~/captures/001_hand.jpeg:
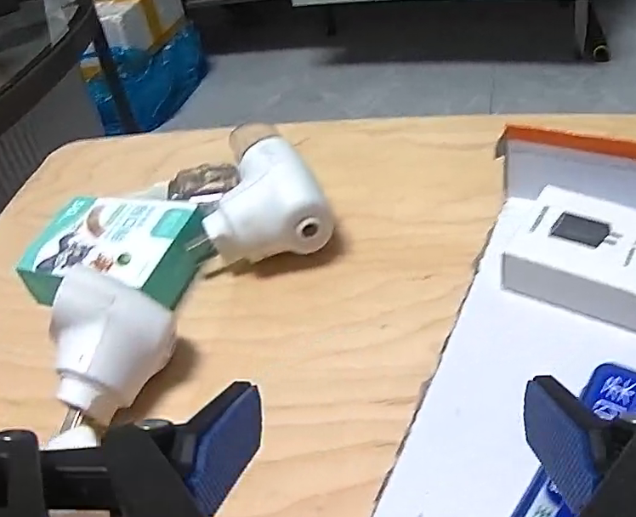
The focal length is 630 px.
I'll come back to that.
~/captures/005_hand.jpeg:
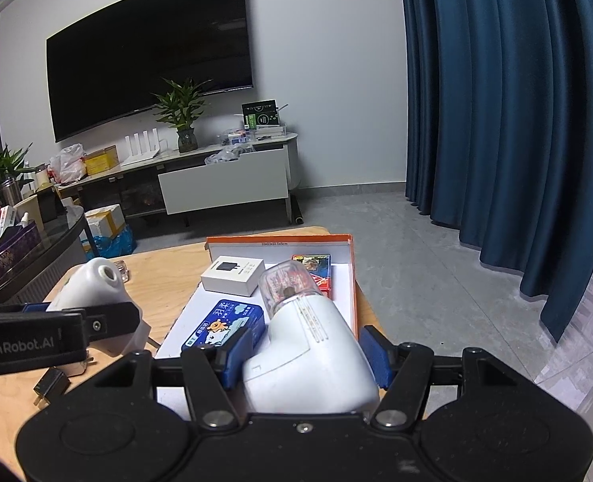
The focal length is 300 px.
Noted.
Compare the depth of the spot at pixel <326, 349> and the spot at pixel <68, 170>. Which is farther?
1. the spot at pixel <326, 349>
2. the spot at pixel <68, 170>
2
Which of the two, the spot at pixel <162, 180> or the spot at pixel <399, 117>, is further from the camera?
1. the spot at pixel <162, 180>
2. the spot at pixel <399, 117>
2
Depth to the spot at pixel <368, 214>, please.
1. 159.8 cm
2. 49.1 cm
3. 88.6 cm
1
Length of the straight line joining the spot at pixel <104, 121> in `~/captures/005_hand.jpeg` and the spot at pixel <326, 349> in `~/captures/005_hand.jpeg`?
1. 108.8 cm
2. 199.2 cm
2
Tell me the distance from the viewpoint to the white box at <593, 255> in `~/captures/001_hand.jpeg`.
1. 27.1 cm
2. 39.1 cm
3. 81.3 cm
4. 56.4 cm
1
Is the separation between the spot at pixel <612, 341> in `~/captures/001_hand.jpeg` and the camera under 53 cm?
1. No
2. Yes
2
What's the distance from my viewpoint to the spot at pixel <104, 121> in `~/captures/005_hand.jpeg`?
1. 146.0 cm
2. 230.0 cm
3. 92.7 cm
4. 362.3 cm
1
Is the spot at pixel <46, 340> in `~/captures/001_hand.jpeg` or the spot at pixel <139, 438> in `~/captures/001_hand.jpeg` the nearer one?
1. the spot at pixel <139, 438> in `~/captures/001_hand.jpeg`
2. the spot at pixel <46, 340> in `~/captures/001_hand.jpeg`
1
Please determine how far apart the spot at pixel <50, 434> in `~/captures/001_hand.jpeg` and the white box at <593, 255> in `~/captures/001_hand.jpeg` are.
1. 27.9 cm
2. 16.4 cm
1
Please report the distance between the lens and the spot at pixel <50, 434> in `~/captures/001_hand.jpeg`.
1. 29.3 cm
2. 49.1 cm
1
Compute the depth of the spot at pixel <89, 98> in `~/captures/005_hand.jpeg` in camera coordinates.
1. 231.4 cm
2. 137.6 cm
2
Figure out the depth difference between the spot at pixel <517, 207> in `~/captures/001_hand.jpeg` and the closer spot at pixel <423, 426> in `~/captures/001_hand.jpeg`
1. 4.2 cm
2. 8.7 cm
2
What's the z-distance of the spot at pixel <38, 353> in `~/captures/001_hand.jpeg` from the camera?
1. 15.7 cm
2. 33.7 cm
2
